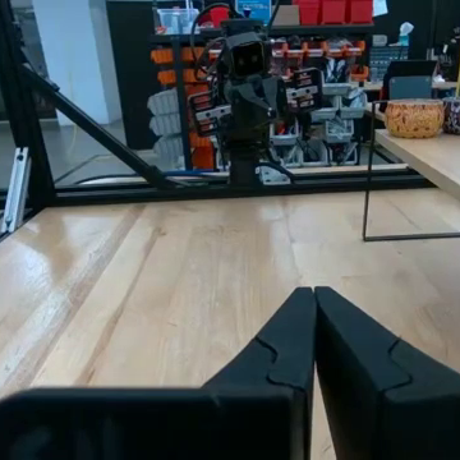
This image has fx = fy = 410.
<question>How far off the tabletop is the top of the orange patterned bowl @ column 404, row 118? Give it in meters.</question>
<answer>0.180</answer>
